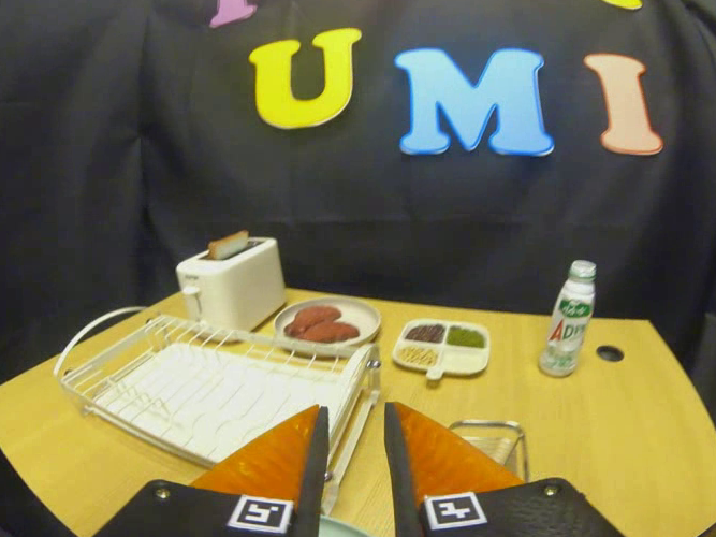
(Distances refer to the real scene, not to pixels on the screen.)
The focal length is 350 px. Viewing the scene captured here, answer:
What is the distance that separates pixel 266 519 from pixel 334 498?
291 mm

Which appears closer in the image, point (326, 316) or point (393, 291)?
point (326, 316)

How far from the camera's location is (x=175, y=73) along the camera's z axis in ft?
2.564

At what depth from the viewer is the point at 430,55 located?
2.101ft

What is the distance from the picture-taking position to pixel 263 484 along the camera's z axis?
7.9 centimetres

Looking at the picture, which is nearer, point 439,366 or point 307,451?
point 307,451

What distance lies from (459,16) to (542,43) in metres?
0.203

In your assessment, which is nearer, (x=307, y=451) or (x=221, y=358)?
(x=307, y=451)

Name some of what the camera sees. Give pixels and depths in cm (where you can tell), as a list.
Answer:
- divided snack dish (442, 345): 55.8 cm
- white toaster (232, 282): 58.0 cm
- small bottle (567, 318): 42.7 cm
- small wire basket (491, 438)
- white wire dish rack (206, 386)

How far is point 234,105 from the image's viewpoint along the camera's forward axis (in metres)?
0.788

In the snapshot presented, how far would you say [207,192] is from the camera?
0.885 meters

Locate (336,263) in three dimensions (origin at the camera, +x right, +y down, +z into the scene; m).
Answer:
(-0.053, -0.014, 0.868)

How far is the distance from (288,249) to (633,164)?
88.7 centimetres

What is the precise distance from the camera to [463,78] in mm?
643

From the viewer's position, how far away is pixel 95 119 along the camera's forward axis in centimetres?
68.6

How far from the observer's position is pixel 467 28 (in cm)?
59.1

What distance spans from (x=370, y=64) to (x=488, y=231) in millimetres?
519

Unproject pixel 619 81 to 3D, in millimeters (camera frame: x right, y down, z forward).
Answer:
(601, -497, 518)
